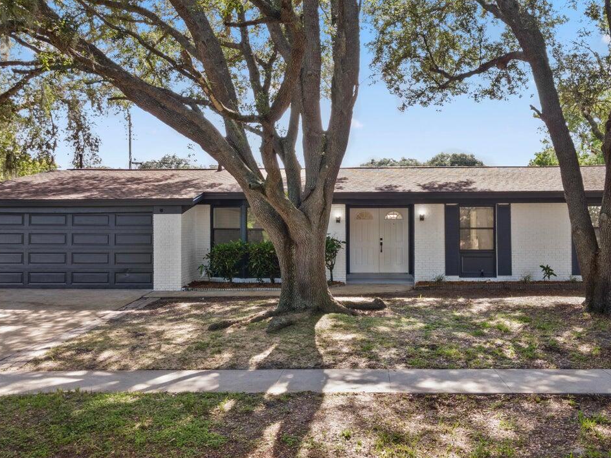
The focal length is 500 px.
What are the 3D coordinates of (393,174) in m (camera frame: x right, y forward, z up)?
(2.92, 16.33, 1.79)

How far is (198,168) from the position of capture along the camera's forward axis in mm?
18550

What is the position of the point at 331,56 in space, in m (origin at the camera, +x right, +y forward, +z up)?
(0.63, 11.59, 4.02)

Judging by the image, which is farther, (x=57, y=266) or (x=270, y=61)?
(x=57, y=266)

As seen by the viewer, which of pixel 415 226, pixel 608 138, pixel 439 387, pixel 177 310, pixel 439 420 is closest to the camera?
pixel 439 420

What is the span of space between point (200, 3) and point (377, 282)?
8800 millimetres

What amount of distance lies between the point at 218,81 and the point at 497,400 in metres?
6.63

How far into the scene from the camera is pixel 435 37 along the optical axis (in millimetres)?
10744

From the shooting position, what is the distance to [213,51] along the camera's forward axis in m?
8.65

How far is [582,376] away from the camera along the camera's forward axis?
556cm

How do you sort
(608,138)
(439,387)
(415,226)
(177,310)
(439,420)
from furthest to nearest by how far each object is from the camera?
(415,226) > (177,310) > (608,138) > (439,387) > (439,420)

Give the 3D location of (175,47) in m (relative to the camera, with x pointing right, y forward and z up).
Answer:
(-3.10, 12.37, 4.39)

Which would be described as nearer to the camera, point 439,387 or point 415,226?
point 439,387

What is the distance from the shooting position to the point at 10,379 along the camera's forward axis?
6287 mm

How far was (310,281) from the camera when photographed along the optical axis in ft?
30.5

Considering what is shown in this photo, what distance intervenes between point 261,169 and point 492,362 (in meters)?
12.4

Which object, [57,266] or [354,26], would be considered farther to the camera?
[57,266]

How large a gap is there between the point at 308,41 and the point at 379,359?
5.57 m

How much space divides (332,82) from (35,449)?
24.0 ft

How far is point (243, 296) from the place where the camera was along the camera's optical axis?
12648 millimetres

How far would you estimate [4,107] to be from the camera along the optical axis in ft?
44.0

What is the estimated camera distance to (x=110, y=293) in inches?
530

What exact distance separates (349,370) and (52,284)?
11311 mm
